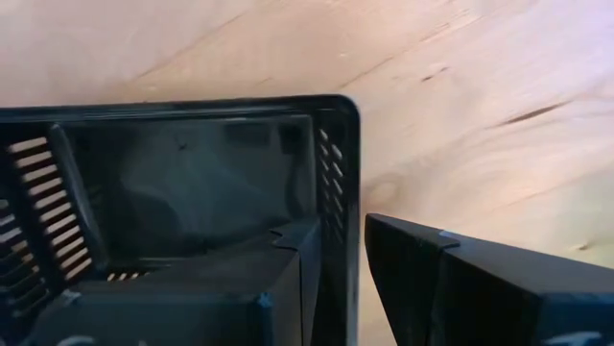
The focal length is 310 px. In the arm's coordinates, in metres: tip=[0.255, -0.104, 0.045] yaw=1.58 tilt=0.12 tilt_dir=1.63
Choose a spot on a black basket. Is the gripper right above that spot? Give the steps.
Black basket: at (280, 143)
Going straight down, the gripper lands at: (316, 175)
Gap right in the image ≈ -0.019 m
Gap up in the image ≈ 0.017 m
Image right, in the arm's axes = (cos(yaw), sin(yaw)) = (cos(1.58), sin(1.58)) = (-0.009, 1.000)
Image up, in the arm's axes = (-sin(yaw), cos(yaw)) = (-1.000, -0.009)
Move = gap right * image right + gap up * image up = -0.019 * (-0.009, 1.000) + 0.017 * (-1.000, -0.009) = (-0.017, -0.019) m
Target = tip + move = (0.255, -0.104) + (-0.017, -0.019) = (0.238, -0.123) m
Distance to move = sqrt((-0.017)^2 + (-0.019)^2) = 0.025 m
Lined up (within 0.02 m)? 0.025 >= 0.02, so no
